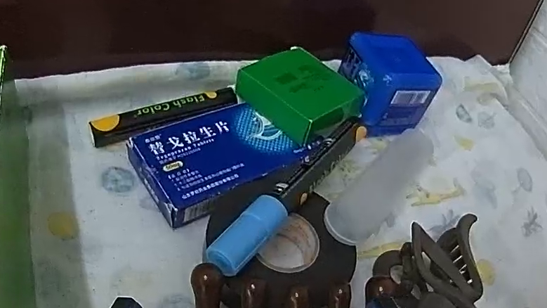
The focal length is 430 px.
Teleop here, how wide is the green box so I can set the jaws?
Something like 6.3 cm.
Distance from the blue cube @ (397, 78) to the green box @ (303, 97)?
Roughly 6.4 cm.
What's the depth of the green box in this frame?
I'd estimate 24.7 cm.
